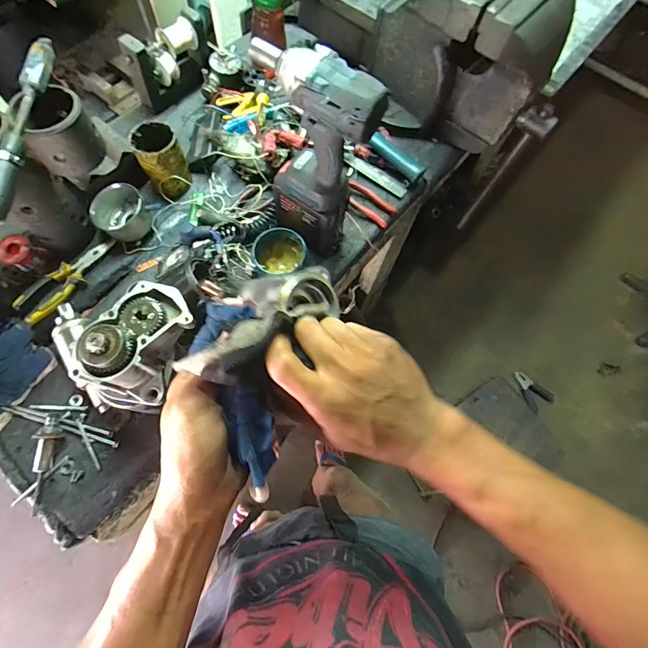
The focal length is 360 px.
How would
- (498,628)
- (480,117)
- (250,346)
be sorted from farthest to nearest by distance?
(498,628) → (480,117) → (250,346)

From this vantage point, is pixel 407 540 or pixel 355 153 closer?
pixel 407 540

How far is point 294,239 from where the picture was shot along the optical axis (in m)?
0.577

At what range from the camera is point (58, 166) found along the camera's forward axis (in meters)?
0.474

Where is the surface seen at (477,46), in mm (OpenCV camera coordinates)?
(238, -434, 540)

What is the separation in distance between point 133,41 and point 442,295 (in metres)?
1.338

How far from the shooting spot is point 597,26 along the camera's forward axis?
35.49 inches

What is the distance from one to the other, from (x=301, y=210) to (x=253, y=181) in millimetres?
164

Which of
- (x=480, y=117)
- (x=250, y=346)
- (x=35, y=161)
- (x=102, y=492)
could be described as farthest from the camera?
(x=480, y=117)

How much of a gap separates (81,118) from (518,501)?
0.622 m

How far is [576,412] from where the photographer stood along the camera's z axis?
1.497 meters

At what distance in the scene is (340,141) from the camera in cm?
44.0

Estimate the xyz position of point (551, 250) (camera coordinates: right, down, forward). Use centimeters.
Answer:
(105.3, -34.6, 168.9)

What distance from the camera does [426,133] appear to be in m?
0.748

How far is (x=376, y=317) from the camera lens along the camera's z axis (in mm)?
1622

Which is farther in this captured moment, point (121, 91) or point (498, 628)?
point (498, 628)

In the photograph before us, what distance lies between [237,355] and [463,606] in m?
1.501

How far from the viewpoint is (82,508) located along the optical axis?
51.2 cm

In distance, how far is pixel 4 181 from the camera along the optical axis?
389 mm

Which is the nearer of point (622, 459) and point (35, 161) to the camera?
point (35, 161)

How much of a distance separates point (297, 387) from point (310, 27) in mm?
886

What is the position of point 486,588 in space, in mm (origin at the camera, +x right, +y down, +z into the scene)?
(544, 890, 1297)

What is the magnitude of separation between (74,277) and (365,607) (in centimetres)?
61.7
